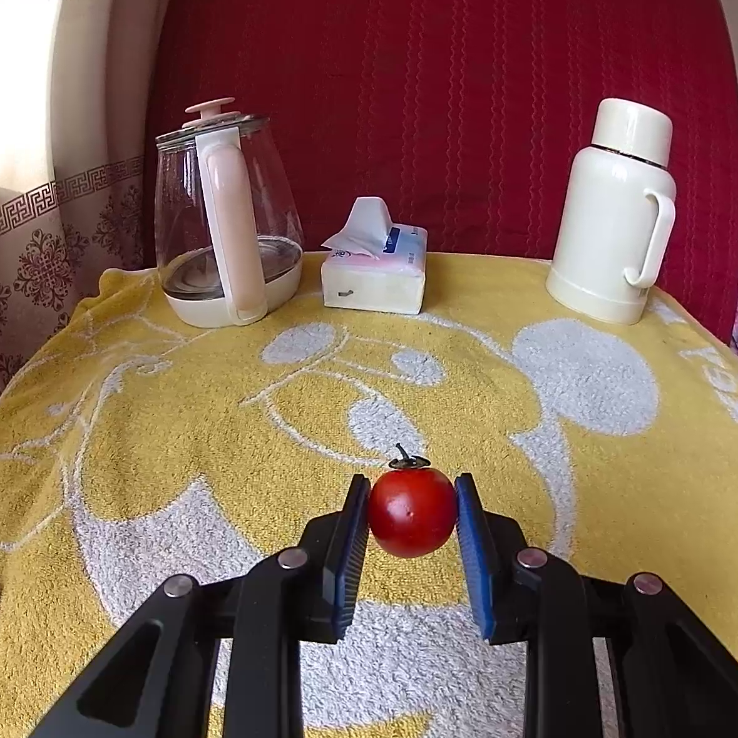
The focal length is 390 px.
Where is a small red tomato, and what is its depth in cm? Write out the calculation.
Location: (414, 500)
Opposite edges: (373, 485), (450, 533)
Span in the image = sqrt((450 - 373)^2 + (533 - 485)^2) = 91 px
True span ≈ 2.7 cm
Depth = focal length * true span / span in the image = 390 * 2.7 / 91 = 11.6 cm
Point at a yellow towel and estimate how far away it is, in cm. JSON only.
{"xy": [149, 447], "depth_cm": 20.0}
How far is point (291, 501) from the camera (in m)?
0.187
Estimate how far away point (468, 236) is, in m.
0.828
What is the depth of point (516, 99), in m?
0.691
